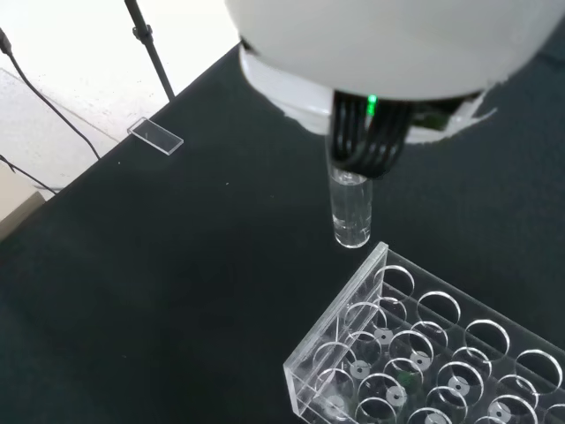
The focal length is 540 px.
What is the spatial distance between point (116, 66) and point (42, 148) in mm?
348

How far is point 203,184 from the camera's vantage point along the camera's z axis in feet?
1.294

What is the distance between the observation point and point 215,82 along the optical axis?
45.6 centimetres

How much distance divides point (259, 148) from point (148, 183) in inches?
3.39

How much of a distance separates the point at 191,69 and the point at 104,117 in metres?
0.285

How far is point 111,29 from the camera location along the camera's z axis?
1.777 m

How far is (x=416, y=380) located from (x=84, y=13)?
6.152ft

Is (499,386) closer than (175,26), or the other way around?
(499,386)

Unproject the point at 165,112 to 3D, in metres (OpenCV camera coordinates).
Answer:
(-0.097, -0.082, 0.440)

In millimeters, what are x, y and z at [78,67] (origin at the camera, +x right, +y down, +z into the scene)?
(-639, -449, 1681)

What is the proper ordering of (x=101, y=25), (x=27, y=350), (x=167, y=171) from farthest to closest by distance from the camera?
1. (x=101, y=25)
2. (x=167, y=171)
3. (x=27, y=350)

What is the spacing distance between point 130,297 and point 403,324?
0.171 m

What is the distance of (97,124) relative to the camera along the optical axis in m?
1.543

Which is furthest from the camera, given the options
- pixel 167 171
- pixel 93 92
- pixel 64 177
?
pixel 93 92

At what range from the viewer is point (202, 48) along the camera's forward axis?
1.575 metres

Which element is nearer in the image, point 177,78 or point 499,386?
point 499,386

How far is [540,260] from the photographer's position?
34.2cm

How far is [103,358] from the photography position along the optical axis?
323mm

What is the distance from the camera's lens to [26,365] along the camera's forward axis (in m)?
0.324

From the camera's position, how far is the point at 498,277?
33.6 centimetres

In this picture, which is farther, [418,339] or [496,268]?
[496,268]

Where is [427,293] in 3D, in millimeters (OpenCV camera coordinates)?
(72, 41, 274)

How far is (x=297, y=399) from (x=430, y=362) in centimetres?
8.2
